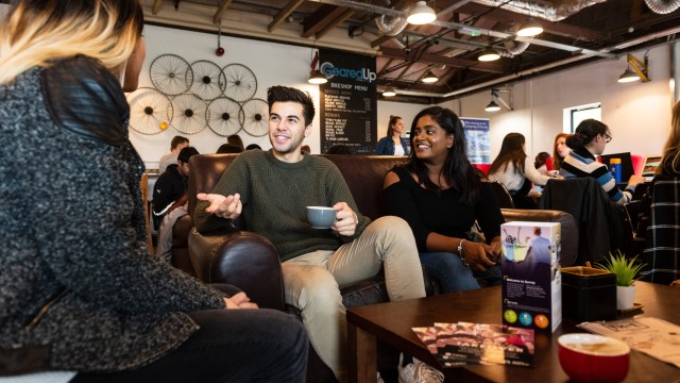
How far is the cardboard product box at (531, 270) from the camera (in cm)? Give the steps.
Edge pixels: (535, 222), (537, 331)
Actual size ≈ 26.1 cm
Apparent size = √((537 - 535)² + (331 - 222)²) = 109 px
Focal length ≈ 480 px
Depth = focal length · actual size / apparent size = 480 · 26.1 / 109 = 114.9 cm
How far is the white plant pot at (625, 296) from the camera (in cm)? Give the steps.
Edge pixels: (626, 286), (626, 310)
Actual size ≈ 6.5 cm
Apparent size = 310 - 286 = 24 px
Depth = focal length · actual size / apparent size = 480 · 6.5 / 24 = 130.0 cm
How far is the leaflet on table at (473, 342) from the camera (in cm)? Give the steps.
Edge pixels: (414, 333), (534, 332)
Actual size ≈ 25.8 cm
Apparent size = √((534 - 414)² + (333 - 332)²) = 120 px
Depth = focal length · actual size / apparent size = 480 · 25.8 / 120 = 103.2 cm
